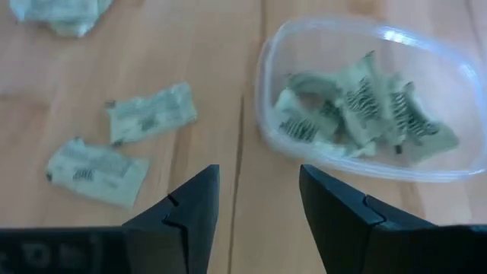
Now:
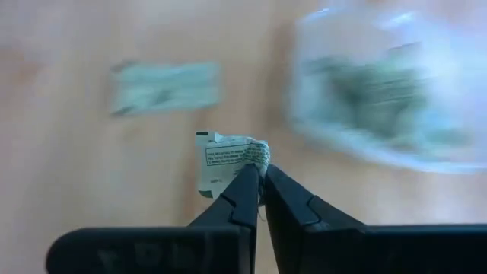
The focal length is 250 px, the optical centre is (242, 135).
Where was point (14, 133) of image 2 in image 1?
[28, 162]
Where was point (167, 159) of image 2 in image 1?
[153, 178]
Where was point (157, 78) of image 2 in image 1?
[144, 107]
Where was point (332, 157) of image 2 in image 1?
hidden
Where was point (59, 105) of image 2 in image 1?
[63, 136]
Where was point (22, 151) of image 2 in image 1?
[33, 177]
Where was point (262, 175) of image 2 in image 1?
on the gripper
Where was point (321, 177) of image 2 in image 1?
hidden
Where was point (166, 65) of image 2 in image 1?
[153, 94]
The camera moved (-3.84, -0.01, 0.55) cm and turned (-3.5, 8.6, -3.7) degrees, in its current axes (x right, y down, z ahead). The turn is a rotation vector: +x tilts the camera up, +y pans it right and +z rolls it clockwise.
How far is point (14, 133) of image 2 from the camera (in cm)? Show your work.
In image 1: (28, 162)
Lens distortion: small
With the camera's turn undone = (28, 162) rotated by (3.5, -8.6, 3.7) degrees = (-47, 132)
Parallax in x = -47 − 14 = -61 px
Pixels from centre = -47 − 242 = -289 px
Depth = (focal length × move right − pixels from centre × move ahead) / parallax = (250 × (-3.84) − (-289) × 0.55) / (-61) = (-960 − (-158.95)) / (-61) = -801.05 / (-61) = 13.1 cm
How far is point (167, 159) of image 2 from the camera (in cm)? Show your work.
In image 1: (153, 178)
Lens distortion: small
With the camera's turn undone = (153, 178) rotated by (3.5, -8.6, 3.7) degrees = (107, 157)
Parallax in x = 107 − 167 = -60 px
Pixels from centre = 107 − 242 = -135 px
Depth = (focal length × move right − pixels from centre × move ahead) / parallax = (250 × (-3.84) − (-135) × 0.55) / (-60) = (-960 − (-74.25)) / (-60) = -885.75 / (-60) = 14.8 cm
